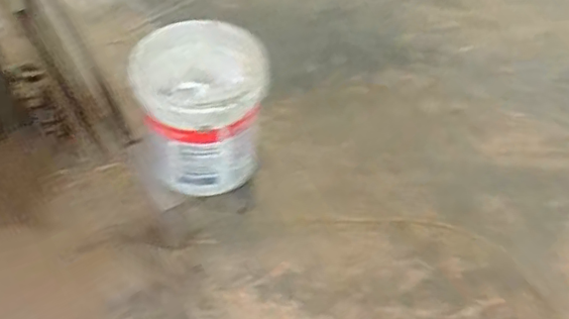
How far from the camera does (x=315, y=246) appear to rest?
1.557 metres

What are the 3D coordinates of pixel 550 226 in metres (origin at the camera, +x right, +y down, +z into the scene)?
(0.784, 0.198, 1.675)

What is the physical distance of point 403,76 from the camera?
7.060ft

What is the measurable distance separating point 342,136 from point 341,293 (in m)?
0.599

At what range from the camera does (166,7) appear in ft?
8.495

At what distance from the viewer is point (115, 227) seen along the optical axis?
5.257ft

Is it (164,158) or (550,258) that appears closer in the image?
(164,158)

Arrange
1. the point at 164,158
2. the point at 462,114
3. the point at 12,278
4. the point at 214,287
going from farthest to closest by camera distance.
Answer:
1. the point at 462,114
2. the point at 12,278
3. the point at 214,287
4. the point at 164,158

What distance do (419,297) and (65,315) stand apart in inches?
39.58

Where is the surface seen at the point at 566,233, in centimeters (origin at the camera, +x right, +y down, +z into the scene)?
(82.3, 21.6, 166.0)

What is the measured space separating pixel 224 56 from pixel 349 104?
0.719 m

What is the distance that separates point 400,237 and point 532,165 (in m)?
0.616

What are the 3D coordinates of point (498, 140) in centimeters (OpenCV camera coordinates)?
(73.9, -6.4, 195.6)

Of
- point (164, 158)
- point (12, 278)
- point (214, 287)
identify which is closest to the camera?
point (164, 158)

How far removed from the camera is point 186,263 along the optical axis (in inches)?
59.62

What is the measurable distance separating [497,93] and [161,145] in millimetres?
1377

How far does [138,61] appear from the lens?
1.345 meters

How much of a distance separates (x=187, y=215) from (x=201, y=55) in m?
0.450

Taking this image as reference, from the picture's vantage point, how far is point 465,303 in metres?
1.461

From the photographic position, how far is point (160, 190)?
4.565 ft

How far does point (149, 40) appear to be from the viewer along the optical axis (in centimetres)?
134.4

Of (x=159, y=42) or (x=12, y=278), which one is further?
(x=12, y=278)

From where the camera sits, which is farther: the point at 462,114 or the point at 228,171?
the point at 462,114
